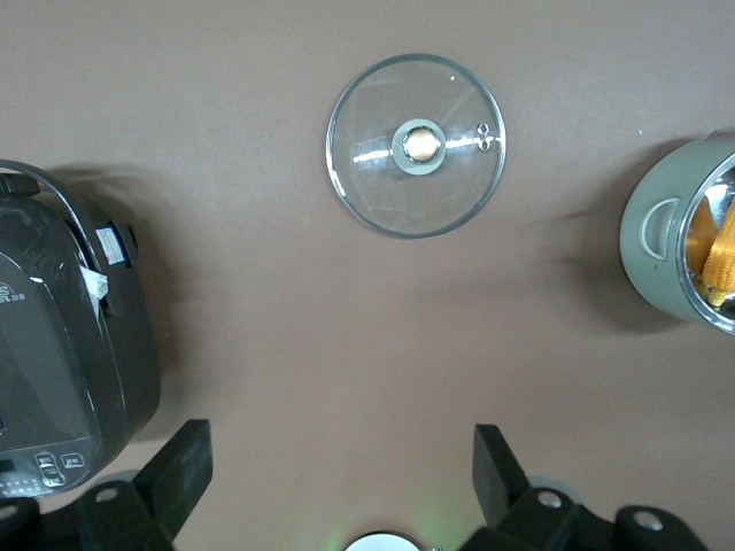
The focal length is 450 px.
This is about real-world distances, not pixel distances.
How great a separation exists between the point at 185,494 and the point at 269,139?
1.788 ft

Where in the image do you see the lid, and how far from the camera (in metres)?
[415,145], 0.564 metres

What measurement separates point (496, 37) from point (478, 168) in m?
0.169

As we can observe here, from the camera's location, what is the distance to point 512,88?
1.947 ft

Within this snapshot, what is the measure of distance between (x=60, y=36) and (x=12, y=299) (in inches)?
14.40

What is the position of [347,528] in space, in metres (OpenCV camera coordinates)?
(-0.039, 0.411, 0.732)

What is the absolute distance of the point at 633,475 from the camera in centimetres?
71.5

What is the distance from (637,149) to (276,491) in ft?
2.453

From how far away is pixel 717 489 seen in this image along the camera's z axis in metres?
0.721

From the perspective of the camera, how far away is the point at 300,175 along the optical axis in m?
0.615

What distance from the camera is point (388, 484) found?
715 mm

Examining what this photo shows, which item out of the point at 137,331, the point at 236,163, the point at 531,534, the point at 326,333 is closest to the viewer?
the point at 531,534

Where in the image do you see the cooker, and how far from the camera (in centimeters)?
(64, 343), 45.3 centimeters

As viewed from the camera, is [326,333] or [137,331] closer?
[137,331]

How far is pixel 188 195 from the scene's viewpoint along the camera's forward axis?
619mm

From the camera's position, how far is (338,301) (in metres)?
0.652

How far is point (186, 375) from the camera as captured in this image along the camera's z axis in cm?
67.5

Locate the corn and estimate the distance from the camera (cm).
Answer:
(718, 245), 56.4 cm

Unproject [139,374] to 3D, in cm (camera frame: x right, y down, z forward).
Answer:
(-29.5, 12.0, 56.3)

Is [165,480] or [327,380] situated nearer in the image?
[165,480]
